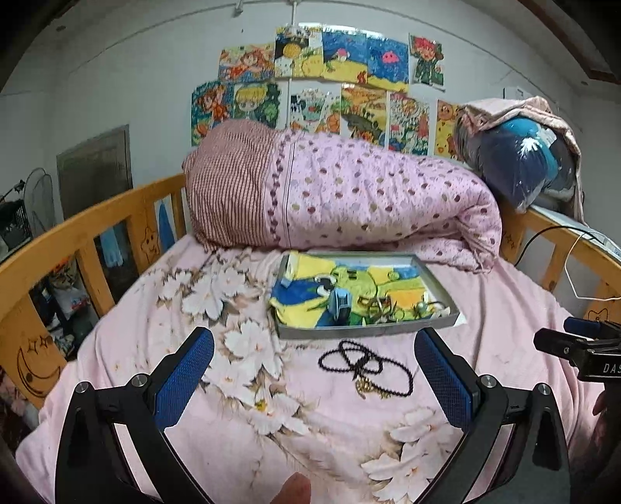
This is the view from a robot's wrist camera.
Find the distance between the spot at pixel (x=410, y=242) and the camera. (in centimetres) 65.3 centimetres.
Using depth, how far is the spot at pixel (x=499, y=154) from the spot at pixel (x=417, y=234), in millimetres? 384 millimetres.
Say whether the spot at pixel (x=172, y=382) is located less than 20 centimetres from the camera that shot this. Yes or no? Yes.
